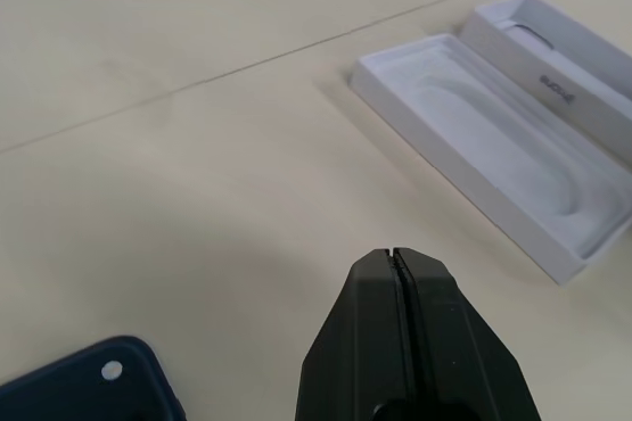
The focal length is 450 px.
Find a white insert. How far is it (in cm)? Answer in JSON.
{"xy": [561, 199], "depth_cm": 26.3}
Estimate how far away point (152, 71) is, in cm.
25.0
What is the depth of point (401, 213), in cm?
23.3
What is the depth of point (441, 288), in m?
0.075
